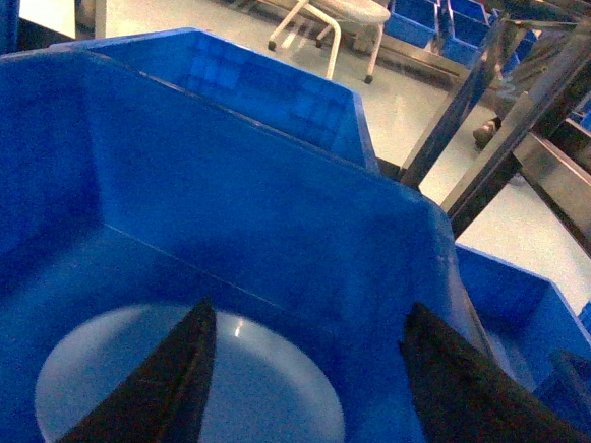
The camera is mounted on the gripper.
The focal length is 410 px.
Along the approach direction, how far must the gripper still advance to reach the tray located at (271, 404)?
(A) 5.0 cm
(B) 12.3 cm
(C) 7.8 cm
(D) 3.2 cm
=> (B)
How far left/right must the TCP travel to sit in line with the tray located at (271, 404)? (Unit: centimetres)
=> left 1.2 cm
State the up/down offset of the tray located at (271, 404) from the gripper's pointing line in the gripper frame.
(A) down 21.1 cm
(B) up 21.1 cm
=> (A)
